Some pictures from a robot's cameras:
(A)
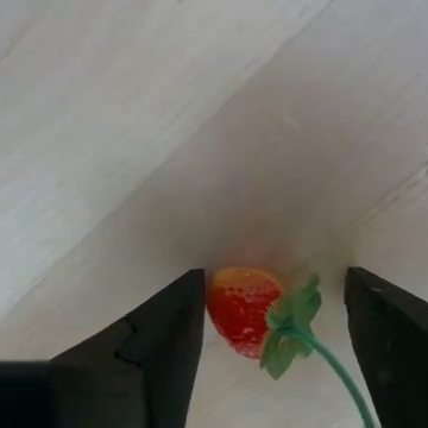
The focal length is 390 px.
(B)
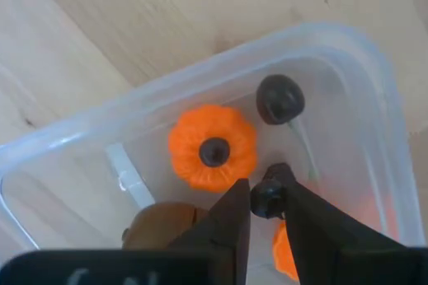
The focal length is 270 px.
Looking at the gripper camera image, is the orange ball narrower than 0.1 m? Yes
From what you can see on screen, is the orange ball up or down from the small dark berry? Up
